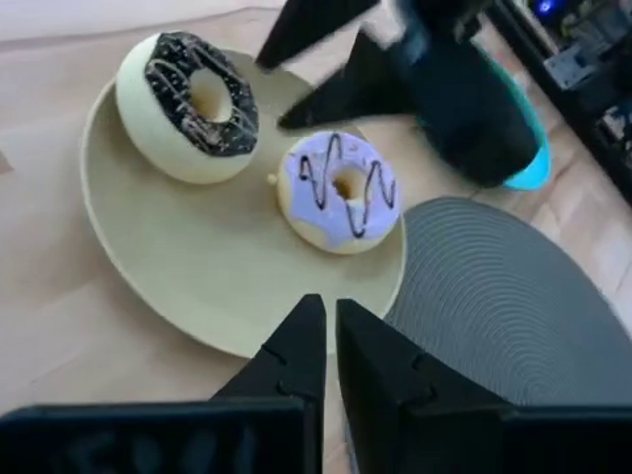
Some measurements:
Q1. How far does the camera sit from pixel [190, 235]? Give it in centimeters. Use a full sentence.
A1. The estimated depth of pixel [190, 235] from the camera is 21.8 centimeters.

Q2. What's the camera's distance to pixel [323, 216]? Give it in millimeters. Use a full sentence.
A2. Measured from the camera, pixel [323, 216] is 246 millimeters away.

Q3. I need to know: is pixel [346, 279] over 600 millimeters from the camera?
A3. no

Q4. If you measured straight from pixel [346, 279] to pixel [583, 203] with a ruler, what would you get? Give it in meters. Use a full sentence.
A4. The distance separating pixel [346, 279] and pixel [583, 203] is roughly 0.352 meters.

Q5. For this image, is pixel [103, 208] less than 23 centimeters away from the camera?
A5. yes

